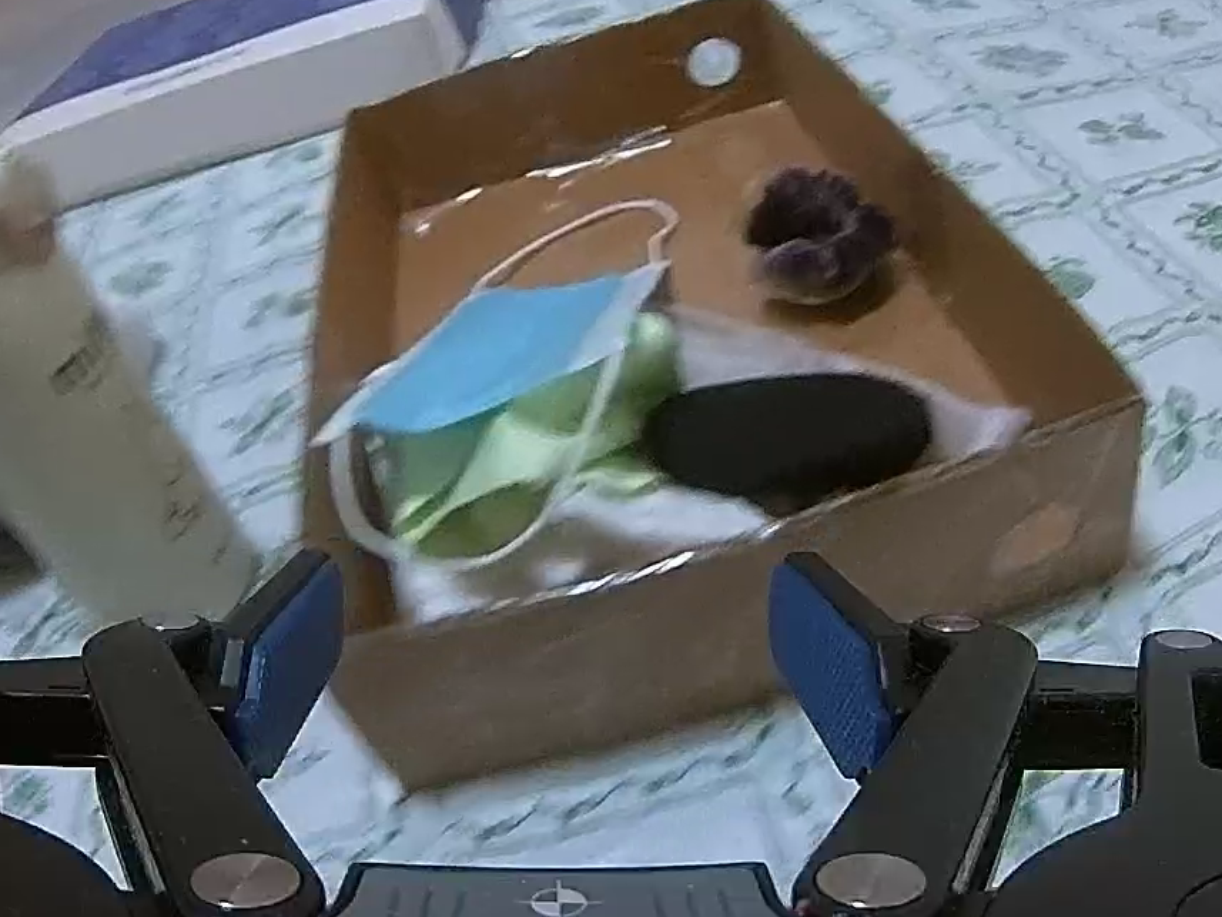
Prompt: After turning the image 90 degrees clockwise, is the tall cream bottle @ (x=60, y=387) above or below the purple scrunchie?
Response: Above.

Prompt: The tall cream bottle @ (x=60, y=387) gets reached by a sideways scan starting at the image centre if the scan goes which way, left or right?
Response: Left.

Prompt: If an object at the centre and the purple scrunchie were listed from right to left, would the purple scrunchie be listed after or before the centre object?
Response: Before.

